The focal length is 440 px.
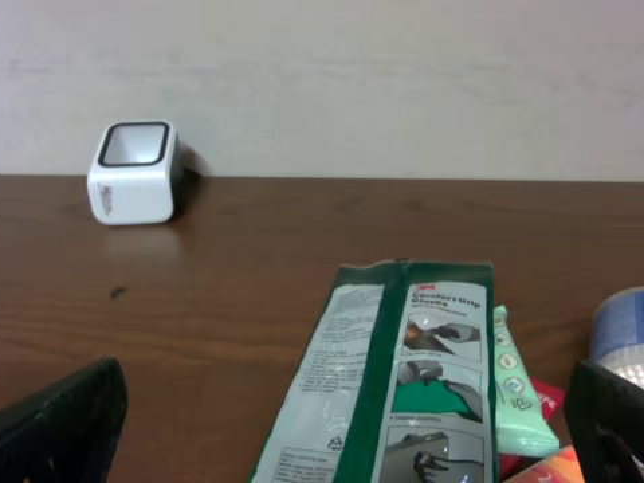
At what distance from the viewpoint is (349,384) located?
10.98 inches

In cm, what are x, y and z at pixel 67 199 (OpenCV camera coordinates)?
(-32.5, -5.4, 56.9)

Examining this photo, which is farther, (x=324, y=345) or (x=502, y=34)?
(x=502, y=34)

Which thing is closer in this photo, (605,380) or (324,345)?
(605,380)

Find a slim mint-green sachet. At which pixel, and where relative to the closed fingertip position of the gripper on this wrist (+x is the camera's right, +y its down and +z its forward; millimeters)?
(515,395), offset (116, 61, 169)

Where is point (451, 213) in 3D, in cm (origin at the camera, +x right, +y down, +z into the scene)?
(15.8, -3.3, 52.3)

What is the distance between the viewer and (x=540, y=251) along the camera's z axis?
44.9cm

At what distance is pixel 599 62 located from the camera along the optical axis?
0.52m

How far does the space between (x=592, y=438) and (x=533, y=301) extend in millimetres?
329

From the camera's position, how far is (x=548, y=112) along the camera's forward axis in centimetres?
55.2

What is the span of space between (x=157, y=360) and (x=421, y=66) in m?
0.44

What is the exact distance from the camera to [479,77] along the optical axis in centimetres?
53.5

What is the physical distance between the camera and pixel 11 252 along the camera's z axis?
1.506 ft

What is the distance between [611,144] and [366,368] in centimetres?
51.0

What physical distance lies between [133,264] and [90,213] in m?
0.14

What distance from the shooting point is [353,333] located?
0.32m

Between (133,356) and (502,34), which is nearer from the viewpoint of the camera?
(133,356)

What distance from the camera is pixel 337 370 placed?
29.4 centimetres
